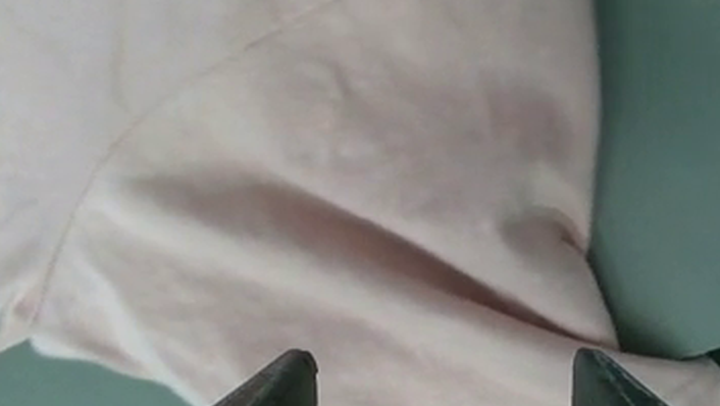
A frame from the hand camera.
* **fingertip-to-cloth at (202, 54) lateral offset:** Left by 0.061 metres.
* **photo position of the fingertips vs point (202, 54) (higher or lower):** Lower.
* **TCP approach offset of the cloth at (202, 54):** 0.087 metres.
